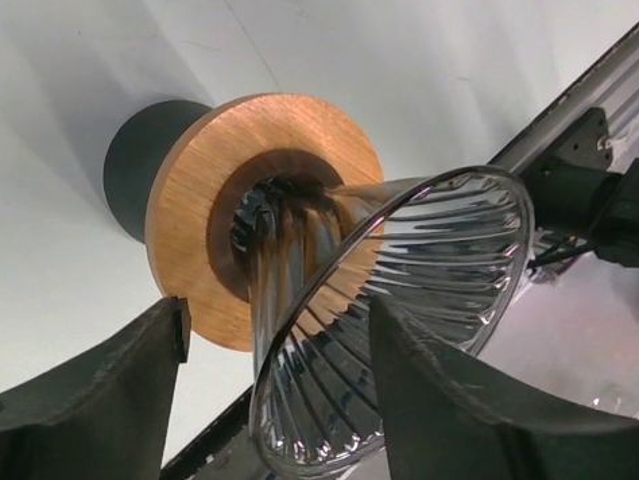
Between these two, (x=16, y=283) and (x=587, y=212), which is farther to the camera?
(x=587, y=212)

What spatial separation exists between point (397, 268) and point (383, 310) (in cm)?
7.6

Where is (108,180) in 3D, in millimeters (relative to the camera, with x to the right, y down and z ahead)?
(-119, -34, 290)

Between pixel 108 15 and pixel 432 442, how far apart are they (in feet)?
0.901

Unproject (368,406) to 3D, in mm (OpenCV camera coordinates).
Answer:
(16, 54, 173)

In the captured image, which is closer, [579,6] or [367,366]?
[367,366]

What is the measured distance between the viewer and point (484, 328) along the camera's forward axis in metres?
0.189

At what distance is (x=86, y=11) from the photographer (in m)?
0.268

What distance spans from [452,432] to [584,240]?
487 millimetres

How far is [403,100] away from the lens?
1.313 feet

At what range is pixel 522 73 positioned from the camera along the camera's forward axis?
464mm

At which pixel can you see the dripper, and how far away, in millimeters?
(418,277), 205 millimeters

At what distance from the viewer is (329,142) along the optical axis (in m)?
0.204

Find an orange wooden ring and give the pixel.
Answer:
(198,223)

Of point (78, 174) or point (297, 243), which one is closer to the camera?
point (297, 243)

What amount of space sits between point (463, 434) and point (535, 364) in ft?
1.882

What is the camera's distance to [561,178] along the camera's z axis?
0.477 metres

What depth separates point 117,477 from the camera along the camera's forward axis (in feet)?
0.286

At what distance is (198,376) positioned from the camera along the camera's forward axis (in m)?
0.363
